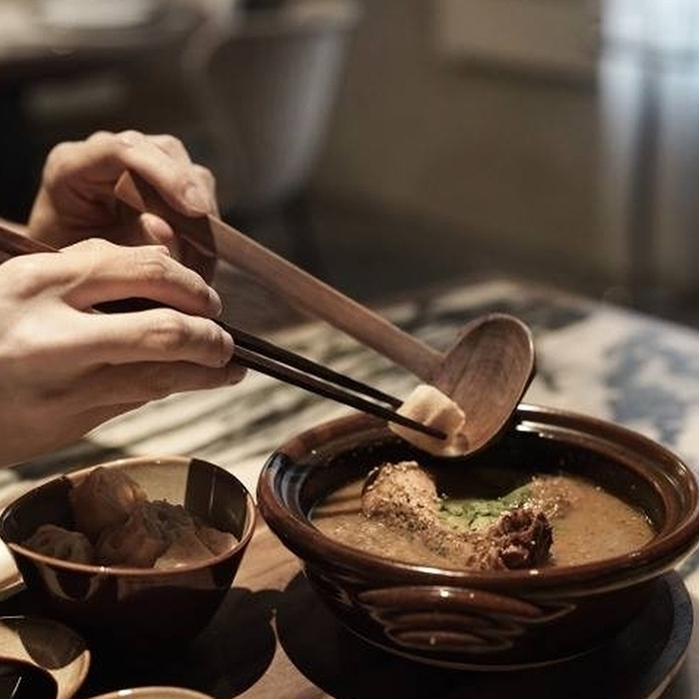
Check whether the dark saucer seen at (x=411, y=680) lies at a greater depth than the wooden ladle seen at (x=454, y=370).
no
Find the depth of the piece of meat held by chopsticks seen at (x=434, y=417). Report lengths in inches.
36 in
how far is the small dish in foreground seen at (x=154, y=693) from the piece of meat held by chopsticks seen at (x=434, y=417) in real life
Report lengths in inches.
9 in
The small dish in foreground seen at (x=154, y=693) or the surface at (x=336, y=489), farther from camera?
the surface at (x=336, y=489)
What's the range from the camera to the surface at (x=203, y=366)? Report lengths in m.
0.81 m
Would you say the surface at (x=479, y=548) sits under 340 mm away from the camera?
no
